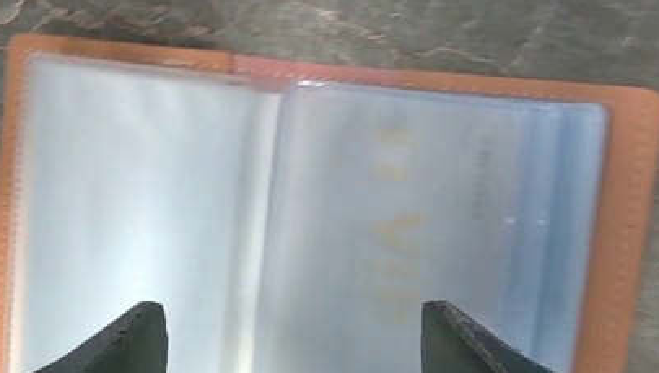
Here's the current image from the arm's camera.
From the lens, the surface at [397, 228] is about 6.4 inches away.
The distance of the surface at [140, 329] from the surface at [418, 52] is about 3.7 inches.
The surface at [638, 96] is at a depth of 6.3 inches.
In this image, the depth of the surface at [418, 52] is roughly 6.8 inches.
